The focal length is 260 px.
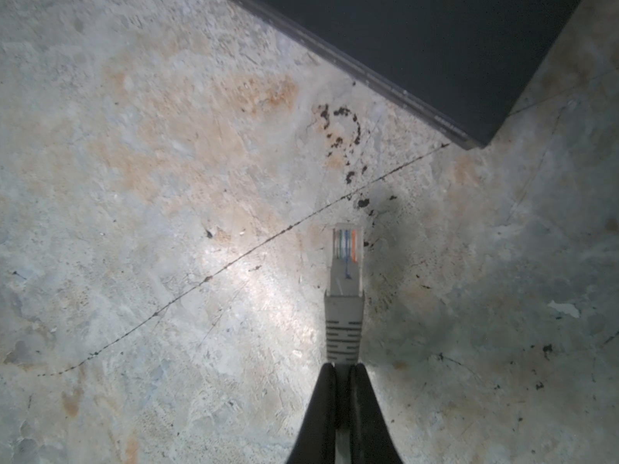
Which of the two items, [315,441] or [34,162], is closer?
[315,441]

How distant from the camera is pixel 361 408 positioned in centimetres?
6.9

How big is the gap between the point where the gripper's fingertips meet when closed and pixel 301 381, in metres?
0.031

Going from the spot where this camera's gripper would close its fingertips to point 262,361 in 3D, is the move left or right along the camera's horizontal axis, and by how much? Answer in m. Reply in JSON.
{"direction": "left", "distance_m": 0.032}

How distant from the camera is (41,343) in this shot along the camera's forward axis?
0.156 metres

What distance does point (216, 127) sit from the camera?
118 mm

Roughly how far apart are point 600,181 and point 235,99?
0.470 ft

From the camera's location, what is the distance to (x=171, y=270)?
0.431ft

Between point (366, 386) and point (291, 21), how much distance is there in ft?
0.348

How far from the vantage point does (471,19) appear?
67mm

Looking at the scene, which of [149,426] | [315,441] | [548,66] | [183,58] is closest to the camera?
[315,441]

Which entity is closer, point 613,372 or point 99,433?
point 613,372

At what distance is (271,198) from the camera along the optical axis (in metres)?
0.115

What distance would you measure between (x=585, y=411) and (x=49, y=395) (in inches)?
9.96

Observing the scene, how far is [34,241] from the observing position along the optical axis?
150mm

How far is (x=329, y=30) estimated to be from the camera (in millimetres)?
77

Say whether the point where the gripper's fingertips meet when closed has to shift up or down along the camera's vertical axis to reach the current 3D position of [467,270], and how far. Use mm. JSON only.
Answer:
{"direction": "up", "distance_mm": 35}

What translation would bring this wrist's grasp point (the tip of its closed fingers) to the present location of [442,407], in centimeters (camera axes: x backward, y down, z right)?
(-0.9, 1.9, 4.4)

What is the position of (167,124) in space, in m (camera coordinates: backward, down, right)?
(-0.124, -0.045, -0.062)

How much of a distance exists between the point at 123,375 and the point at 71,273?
0.054 m

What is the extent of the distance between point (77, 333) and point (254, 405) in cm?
9.8

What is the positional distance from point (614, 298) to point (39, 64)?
26.2cm

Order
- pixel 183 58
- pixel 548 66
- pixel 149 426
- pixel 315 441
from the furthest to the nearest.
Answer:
pixel 149 426, pixel 183 58, pixel 548 66, pixel 315 441

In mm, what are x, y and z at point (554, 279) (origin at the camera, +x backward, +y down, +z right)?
(-88, 17, 93)

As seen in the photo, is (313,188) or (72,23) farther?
(72,23)

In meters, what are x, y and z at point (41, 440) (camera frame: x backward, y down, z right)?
(-0.163, 0.105, -0.143)

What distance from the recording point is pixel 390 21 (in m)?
0.073
